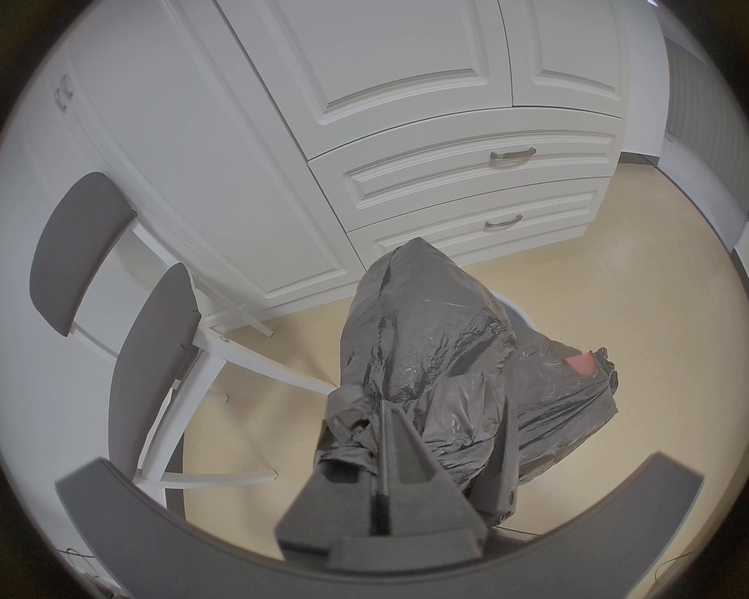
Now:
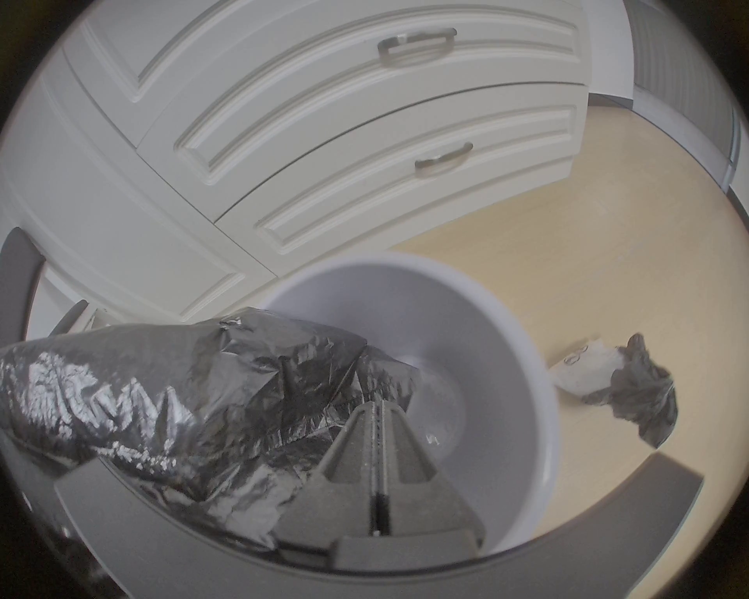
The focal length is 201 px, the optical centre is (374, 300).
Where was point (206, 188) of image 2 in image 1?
[354, 209]
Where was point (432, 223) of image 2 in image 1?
[483, 258]
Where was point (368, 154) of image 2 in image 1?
[462, 214]
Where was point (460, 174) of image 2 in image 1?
[509, 232]
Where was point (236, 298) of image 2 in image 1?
[328, 287]
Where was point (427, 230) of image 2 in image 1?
[478, 262]
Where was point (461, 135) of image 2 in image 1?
[518, 209]
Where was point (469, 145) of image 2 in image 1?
[520, 216]
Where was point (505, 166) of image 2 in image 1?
[539, 229]
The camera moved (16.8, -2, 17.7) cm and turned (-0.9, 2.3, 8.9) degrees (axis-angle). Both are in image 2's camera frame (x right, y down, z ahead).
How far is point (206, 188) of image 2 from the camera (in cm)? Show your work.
In image 1: (354, 209)
Lens distortion: too large to triangulate
Depth: about 22.6 cm
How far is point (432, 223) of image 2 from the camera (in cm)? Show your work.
In image 1: (483, 258)
Lens distortion: too large to triangulate
Depth: about 42.1 cm
